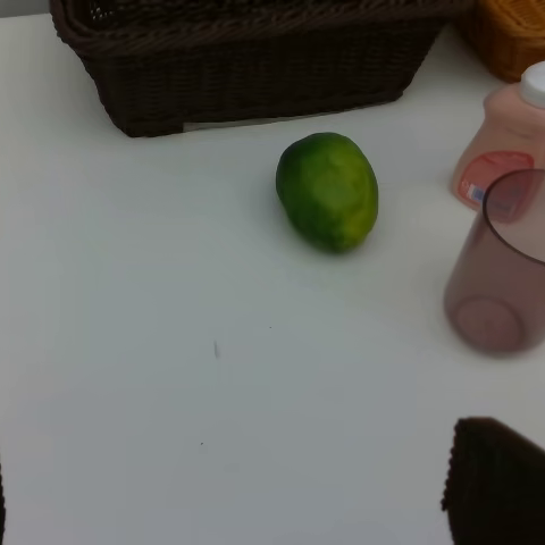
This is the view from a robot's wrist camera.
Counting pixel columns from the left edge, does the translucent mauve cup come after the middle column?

Yes

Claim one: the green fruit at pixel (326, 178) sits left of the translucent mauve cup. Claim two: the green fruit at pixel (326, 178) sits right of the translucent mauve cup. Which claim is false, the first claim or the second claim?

The second claim

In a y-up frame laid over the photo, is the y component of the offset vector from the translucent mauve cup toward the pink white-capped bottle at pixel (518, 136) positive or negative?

Positive

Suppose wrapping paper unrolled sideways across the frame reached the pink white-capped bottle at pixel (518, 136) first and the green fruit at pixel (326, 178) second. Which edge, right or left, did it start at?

Right

